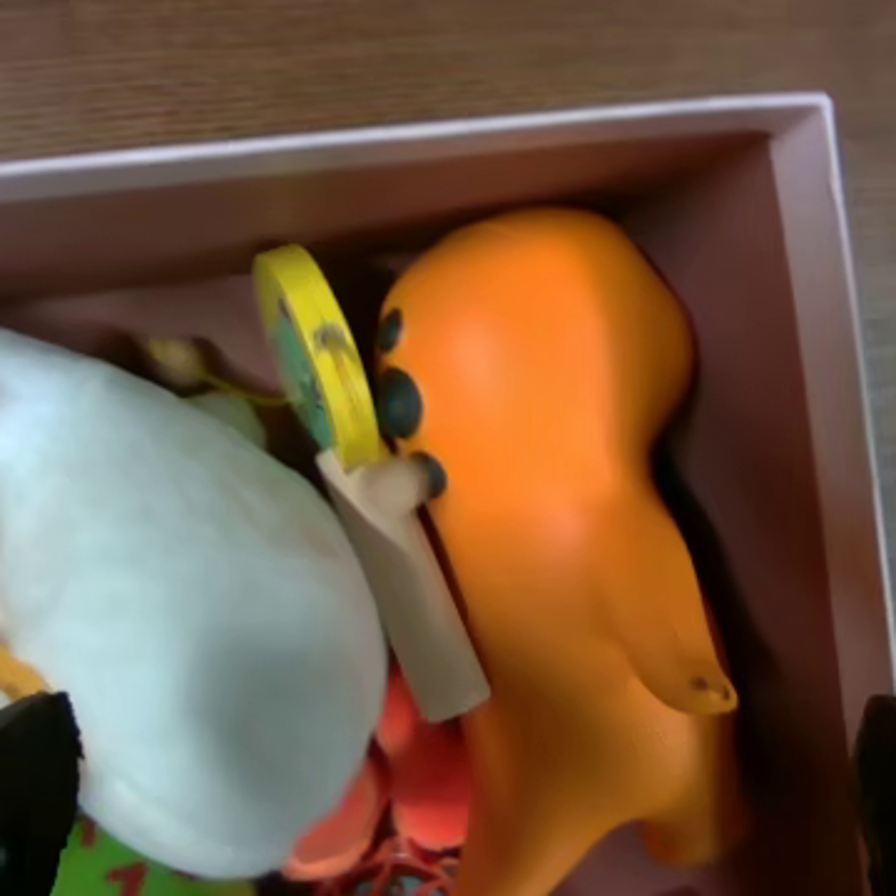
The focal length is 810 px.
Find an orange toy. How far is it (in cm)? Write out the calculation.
Position in the image: (536, 349)
Edge pixels: (507, 215), (612, 828)
Apparent size = sqrt((612 - 507)^2 + (828 - 215)^2) = 622 px
Actual size: about 12.3 cm
Distance = focal length * actual size / apparent size = 810 * 12.3 / 622 = 16.0 cm
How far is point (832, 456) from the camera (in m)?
0.136
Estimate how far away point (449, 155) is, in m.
0.117
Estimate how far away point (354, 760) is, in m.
0.143
